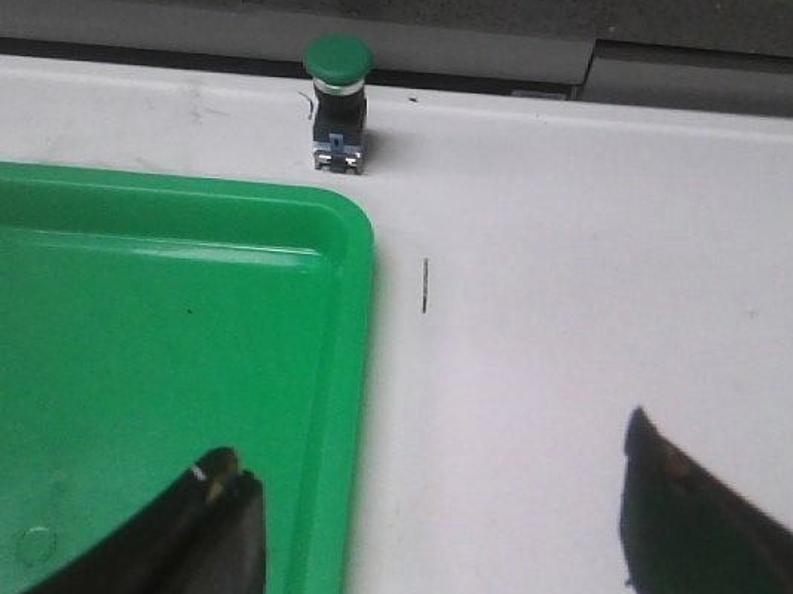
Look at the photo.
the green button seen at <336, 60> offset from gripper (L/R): left by 5 centimetres
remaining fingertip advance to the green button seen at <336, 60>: 32 centimetres
